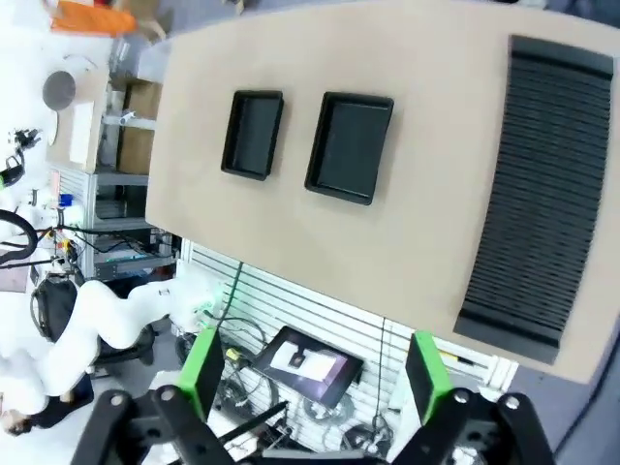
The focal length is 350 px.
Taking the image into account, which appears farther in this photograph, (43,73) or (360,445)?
(43,73)

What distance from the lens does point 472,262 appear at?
52.0 cm

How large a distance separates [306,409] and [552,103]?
35.99 inches

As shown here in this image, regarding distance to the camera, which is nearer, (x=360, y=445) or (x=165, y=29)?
(x=360, y=445)

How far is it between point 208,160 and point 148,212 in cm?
32.4

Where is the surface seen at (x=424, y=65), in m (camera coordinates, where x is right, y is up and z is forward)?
(0.200, 0.307, 0.525)

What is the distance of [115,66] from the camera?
9.084 feet

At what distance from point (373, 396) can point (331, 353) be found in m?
0.154

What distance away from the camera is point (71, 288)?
1.699 metres

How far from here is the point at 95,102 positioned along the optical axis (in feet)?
4.955

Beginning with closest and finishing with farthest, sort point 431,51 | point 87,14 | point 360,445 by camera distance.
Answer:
point 431,51
point 360,445
point 87,14

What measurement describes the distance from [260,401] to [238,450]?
18.1 cm

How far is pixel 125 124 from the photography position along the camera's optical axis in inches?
66.48

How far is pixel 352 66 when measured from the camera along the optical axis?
0.600m

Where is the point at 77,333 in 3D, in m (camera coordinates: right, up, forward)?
(-0.612, -0.241, 0.744)

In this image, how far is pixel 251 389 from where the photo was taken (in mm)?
1004

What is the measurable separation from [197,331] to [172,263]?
55.87 inches

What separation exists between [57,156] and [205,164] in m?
1.879

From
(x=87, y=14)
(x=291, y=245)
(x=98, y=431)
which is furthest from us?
(x=87, y=14)

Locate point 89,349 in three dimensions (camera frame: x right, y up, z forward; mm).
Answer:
(-587, -286, 763)

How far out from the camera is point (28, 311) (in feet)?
7.546

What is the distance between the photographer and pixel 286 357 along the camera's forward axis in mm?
834

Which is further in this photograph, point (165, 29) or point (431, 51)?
point (165, 29)
